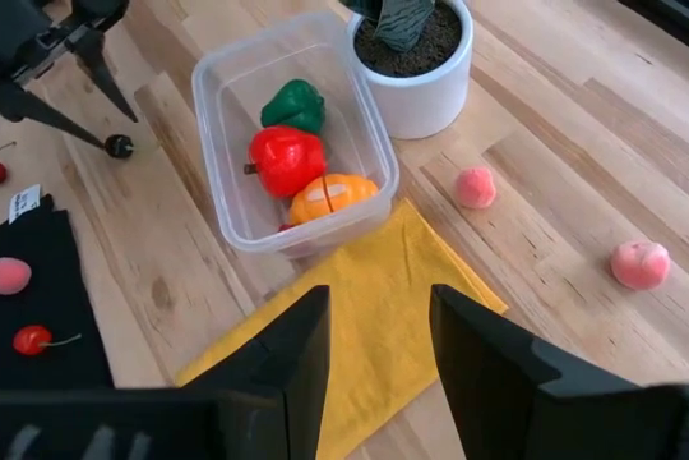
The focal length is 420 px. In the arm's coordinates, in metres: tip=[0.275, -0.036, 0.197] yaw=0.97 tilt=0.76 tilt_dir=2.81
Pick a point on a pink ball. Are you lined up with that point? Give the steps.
Pink ball: pixel (639, 260)
Going straight down, the gripper lands at: (430, 357)
Error right in the picture ≈ 0.139 m
Error up in the picture ≈ 0.058 m
Picture right, in the arm's axes = (cos(yaw), sin(yaw)) = (cos(0.97), sin(0.97)) = (0.565, 0.825)
Picture up, in the arm's axes = (-sin(yaw), cos(yaw)) = (-0.825, 0.565)
Move = error right * picture right + error up * picture up = 0.139 * (0.565, 0.825) + 0.058 * (-0.825, 0.565) = (0.031, 0.147) m
Target = tip + move = (0.275, -0.036) + (0.031, 0.147) = (0.306, 0.111) m
Distance to move = sqrt(0.031^2 + 0.147^2) = 0.150 m
Lined up (within 0.02 m)? 0.150 >= 0.02, so no
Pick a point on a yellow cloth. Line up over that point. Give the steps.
Yellow cloth: pixel (382, 272)
Going straight down, the gripper lands at: (430, 357)
Error right in the picture ≈ -0.032 m
Error up in the picture ≈ 0.062 m
Picture right, in the arm's axes = (cos(yaw), sin(yaw)) = (cos(0.97), sin(0.97)) = (0.565, 0.825)
Picture up, in the arm's axes = (-sin(yaw), cos(yaw)) = (-0.825, 0.565)
Move = error right * picture right + error up * picture up = -0.032 * (0.565, 0.825) + 0.062 * (-0.825, 0.565) = (-0.069, 0.009) m
Target = tip + move = (0.275, -0.036) + (-0.069, 0.009) = (0.206, -0.027) m
Distance to move = sqrt((-0.069)^2 + 0.009^2) = 0.070 m
Lined up to begin with (within 0.02 m)? 0.070 >= 0.02, so no
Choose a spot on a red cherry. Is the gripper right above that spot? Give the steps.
Red cherry: pixel (33, 337)
Going straight down, the gripper lands at: (430, 357)
Error right in the picture ≈ -0.326 m
Error up in the picture ≈ 0.016 m
Picture right, in the arm's axes = (cos(yaw), sin(yaw)) = (cos(0.97), sin(0.97)) = (0.565, 0.825)
Picture up, in the arm's axes = (-sin(yaw), cos(yaw)) = (-0.825, 0.565)
Move = error right * picture right + error up * picture up = -0.326 * (0.565, 0.825) + 0.016 * (-0.825, 0.565) = (-0.197, -0.260) m
Target = tip + move = (0.275, -0.036) + (-0.197, -0.260) = (0.078, -0.296) m
Distance to move = sqrt((-0.197)^2 + (-0.260)^2) = 0.326 m
Lined up (within 0.02 m)? 0.326 >= 0.02, so no
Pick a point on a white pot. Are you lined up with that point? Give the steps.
White pot: pixel (421, 101)
Going straight down, the gripper lands at: (430, 357)
Error right in the picture ≈ 0.008 m, after correcting for the viewing angle (in raw pixels, the point is left of the landing spot)
Error up in the picture ≈ 0.179 m
Picture right, in the arm's axes = (cos(yaw), sin(yaw)) = (cos(0.97), sin(0.97)) = (0.565, 0.825)
Picture up, in the arm's axes = (-sin(yaw), cos(yaw)) = (-0.825, 0.565)
Move = error right * picture right + error up * picture up = 0.008 * (0.565, 0.825) + 0.179 * (-0.825, 0.565) = (-0.143, 0.108) m
Target = tip + move = (0.275, -0.036) + (-0.143, 0.108) = (0.132, 0.072) m
Distance to move = sqrt((-0.143)^2 + 0.108^2) = 0.179 m
Lined up (within 0.02 m)? 0.179 >= 0.02, so no
